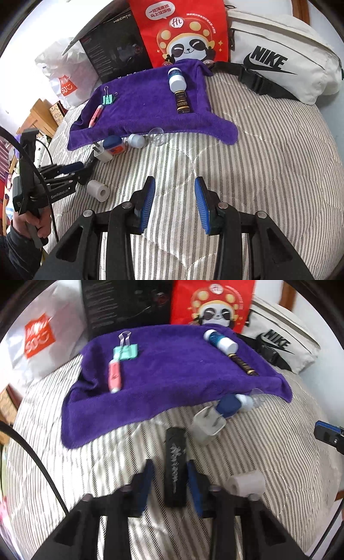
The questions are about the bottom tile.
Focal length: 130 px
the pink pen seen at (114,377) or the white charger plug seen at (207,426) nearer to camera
It's the white charger plug.
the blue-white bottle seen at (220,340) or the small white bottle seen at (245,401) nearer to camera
It's the small white bottle.
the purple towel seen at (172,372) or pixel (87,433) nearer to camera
It's pixel (87,433).
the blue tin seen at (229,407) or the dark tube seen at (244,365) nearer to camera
It's the blue tin.
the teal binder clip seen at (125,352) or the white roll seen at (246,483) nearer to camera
It's the white roll.
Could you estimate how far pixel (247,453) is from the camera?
0.137 metres, roughly.
